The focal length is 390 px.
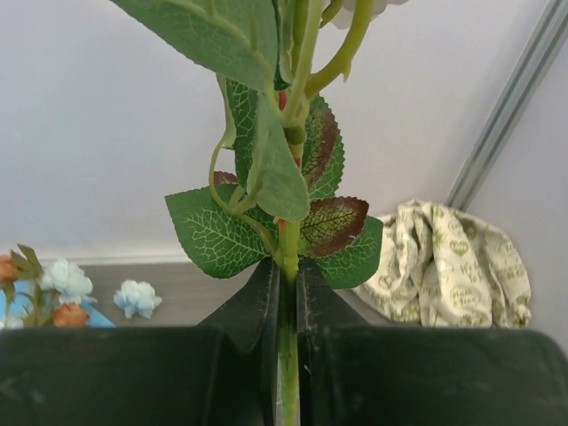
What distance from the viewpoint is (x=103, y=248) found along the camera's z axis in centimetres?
67.0

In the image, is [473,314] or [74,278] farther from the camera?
[473,314]

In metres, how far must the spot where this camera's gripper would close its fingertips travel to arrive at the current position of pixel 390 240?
0.533

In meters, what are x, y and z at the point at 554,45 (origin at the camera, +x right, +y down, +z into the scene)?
(0.377, -0.233, 0.521)

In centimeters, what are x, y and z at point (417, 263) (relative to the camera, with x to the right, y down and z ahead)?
(22.6, 8.5, 64.1)

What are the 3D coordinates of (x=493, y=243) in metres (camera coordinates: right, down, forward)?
(0.341, 0.050, 0.612)

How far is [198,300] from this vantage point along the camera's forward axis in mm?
626

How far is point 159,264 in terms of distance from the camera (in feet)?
2.218

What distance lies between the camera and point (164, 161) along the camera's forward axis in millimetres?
578

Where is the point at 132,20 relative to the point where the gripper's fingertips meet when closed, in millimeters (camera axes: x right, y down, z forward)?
(-178, -245, 305)

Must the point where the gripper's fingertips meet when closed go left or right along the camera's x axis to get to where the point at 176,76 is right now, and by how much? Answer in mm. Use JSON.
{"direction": "left", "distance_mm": 140}

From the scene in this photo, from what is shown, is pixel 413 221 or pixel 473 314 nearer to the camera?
pixel 473 314

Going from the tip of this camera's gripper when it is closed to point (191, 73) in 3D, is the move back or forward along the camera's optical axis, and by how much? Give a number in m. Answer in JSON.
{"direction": "forward", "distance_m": 0.352}

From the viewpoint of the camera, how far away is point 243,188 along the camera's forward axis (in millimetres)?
128

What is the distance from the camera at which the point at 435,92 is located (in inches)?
22.46

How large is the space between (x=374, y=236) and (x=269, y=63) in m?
0.074

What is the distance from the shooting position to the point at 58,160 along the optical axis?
1.806ft

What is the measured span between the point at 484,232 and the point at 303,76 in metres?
0.616

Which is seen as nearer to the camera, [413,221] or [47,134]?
[47,134]

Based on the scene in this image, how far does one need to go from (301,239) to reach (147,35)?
1.429 feet

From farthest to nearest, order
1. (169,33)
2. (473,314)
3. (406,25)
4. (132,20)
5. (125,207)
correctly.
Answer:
(125,207), (473,314), (406,25), (132,20), (169,33)

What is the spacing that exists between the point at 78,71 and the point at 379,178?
0.472m

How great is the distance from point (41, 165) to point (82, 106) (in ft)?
0.386

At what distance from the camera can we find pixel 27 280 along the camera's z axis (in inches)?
20.42

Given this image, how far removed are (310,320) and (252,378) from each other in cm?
3.4

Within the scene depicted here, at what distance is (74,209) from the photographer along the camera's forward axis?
60.8 cm

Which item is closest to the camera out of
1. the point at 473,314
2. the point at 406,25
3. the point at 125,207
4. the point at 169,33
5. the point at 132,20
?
the point at 169,33
